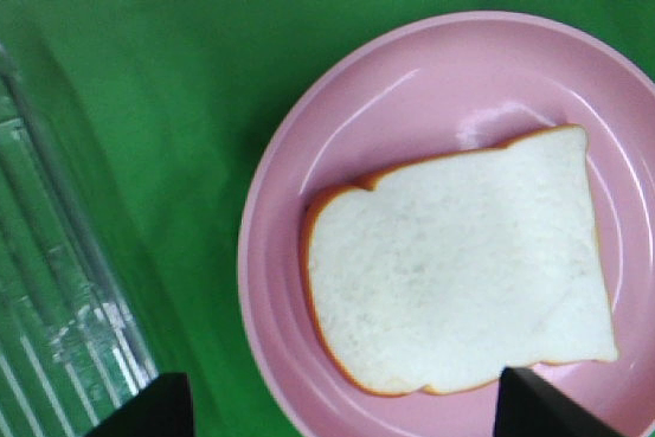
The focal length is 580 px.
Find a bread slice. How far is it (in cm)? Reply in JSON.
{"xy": [451, 265], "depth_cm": 24.3}
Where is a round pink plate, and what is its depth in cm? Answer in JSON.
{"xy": [472, 79], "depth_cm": 25.4}
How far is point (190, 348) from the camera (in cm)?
25.4
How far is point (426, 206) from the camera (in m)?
0.24
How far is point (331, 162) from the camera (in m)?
0.25
